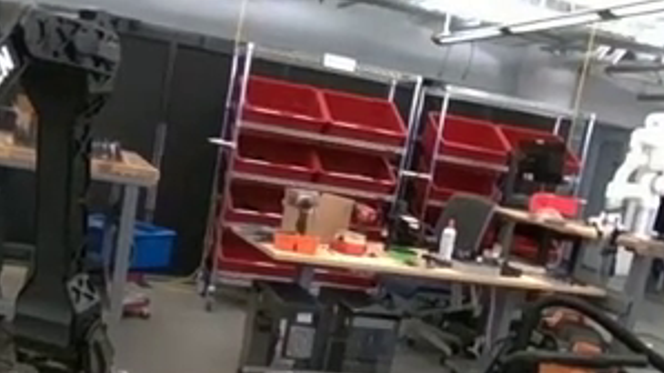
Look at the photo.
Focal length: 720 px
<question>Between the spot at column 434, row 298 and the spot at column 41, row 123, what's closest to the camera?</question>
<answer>spot at column 41, row 123</answer>
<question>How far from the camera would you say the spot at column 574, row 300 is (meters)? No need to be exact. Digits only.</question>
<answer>3.3</answer>
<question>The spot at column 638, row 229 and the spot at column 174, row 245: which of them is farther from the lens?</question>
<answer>spot at column 174, row 245</answer>
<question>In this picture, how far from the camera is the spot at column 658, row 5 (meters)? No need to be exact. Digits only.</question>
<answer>5.1</answer>
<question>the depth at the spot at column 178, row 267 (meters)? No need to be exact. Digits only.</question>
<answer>4.1</answer>
